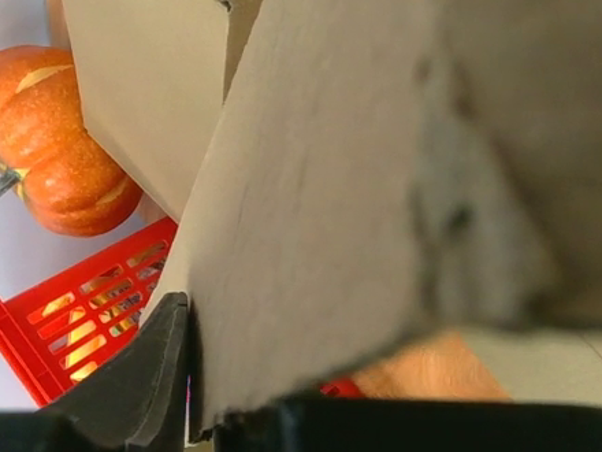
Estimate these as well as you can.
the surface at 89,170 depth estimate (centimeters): 54.8
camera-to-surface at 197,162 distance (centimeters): 40.4
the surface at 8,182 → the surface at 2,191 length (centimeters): 1.6
